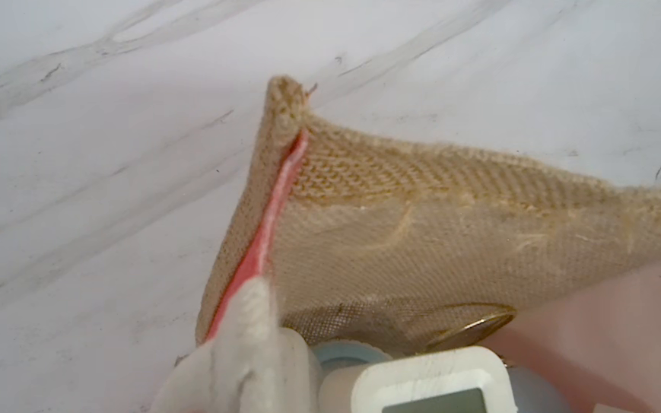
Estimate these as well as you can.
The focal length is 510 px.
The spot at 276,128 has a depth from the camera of 0.10 m.
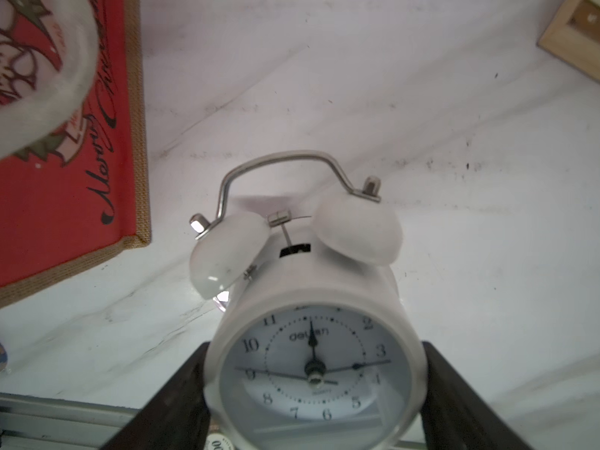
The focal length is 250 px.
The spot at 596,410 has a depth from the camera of 0.23 m.
